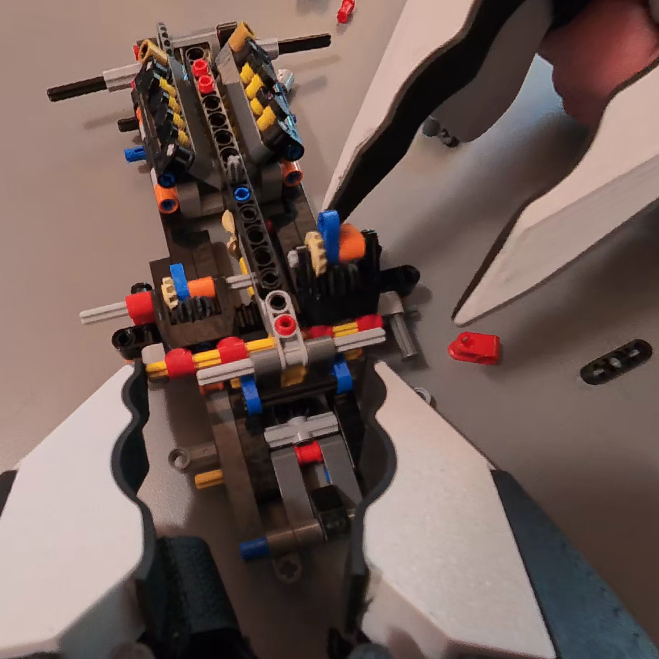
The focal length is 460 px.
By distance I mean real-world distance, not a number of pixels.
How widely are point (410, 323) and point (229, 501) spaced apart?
0.297 feet

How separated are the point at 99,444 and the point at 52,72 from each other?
20.9 cm

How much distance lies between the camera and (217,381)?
12.5 cm

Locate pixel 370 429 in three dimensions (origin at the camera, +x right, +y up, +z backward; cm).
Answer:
(0.8, -2.4, -10.3)

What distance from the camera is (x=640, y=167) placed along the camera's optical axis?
107mm

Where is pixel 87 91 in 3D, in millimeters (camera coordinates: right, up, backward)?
(-102, 95, -195)

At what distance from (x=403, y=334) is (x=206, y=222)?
8.4 cm

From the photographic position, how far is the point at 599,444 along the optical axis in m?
0.16

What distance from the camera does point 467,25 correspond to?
0.413 ft

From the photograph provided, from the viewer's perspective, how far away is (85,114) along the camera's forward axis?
0.684ft

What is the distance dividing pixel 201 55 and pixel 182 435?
0.14 m

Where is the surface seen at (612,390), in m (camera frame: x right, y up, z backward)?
(0.092, -0.024, -0.170)

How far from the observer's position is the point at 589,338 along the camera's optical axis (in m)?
0.18

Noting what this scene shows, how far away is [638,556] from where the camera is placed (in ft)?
0.48

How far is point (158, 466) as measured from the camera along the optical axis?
0.466 feet

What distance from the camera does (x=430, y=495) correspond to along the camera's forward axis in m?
0.08
